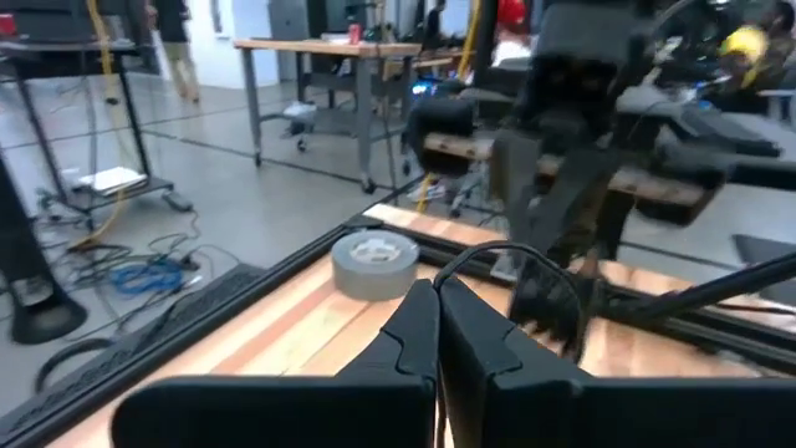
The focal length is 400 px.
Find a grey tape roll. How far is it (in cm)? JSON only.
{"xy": [374, 254], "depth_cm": 63.5}
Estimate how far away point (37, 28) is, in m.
1.879
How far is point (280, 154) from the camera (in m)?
3.539
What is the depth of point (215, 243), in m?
2.176
